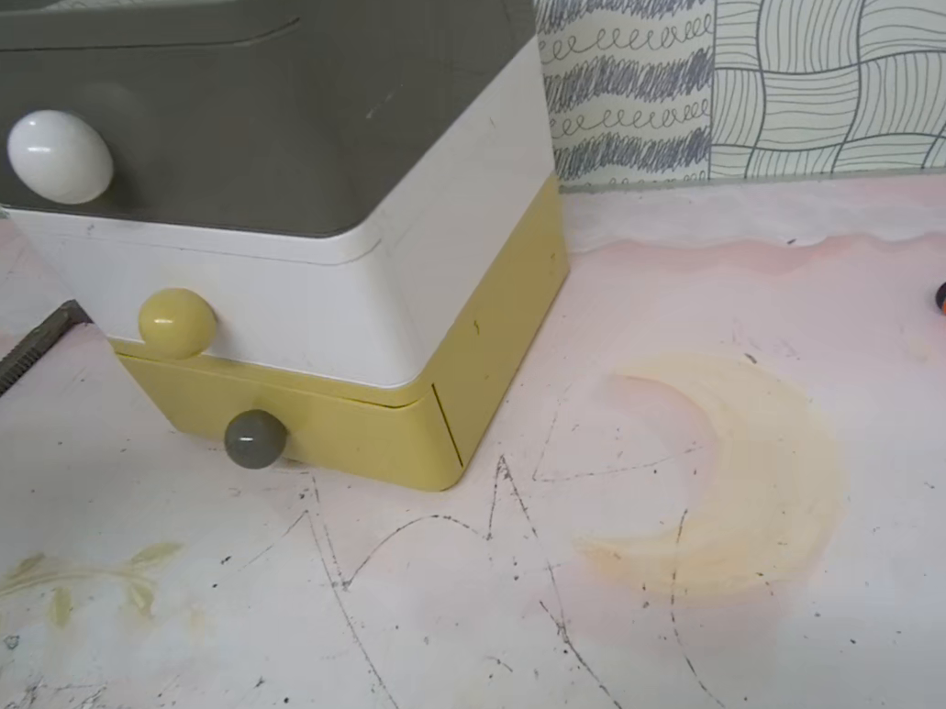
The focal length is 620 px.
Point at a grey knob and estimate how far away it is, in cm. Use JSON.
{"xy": [256, 435], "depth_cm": 30.7}
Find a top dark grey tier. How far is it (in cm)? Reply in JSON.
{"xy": [269, 33], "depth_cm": 17.6}
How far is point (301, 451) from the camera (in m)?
0.34
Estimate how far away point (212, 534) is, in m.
0.33
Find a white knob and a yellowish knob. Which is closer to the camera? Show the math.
White knob: pixel (61, 160), depth ≈ 20.9 cm
Yellowish knob: pixel (177, 320), depth ≈ 25.9 cm
Compare the depths: 20.9 < 25.9
Closer: white knob
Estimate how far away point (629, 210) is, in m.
0.48
